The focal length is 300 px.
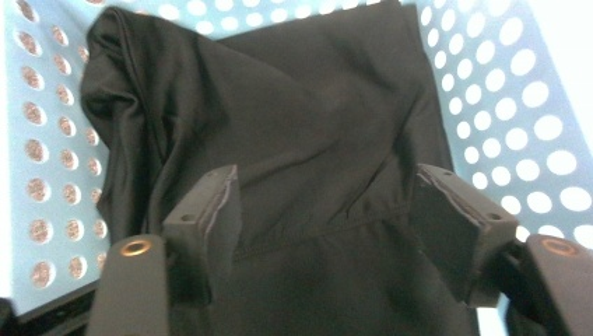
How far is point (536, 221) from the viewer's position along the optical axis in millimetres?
135

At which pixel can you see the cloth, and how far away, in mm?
[280,105], 189 mm

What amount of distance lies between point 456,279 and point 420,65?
154mm

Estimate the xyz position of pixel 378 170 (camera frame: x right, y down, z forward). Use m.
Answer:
(0.051, 0.001, 0.189)

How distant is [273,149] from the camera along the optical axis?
186 mm

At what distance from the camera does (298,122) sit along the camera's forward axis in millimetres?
189

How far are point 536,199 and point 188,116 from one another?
0.183 meters

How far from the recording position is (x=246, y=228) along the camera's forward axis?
0.580ft

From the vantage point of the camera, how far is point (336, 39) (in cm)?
19.6

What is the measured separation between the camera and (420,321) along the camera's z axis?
174mm

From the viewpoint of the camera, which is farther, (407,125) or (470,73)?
(407,125)

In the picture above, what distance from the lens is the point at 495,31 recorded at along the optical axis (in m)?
0.142

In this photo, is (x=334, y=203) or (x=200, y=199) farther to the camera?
(x=334, y=203)

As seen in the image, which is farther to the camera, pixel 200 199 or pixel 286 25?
pixel 286 25

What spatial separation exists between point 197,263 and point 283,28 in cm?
17.1

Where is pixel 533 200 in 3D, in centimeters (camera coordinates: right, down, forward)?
(10.7, 1.5, 13.6)

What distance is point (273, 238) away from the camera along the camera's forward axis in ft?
0.582

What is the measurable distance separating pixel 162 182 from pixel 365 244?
0.401 ft
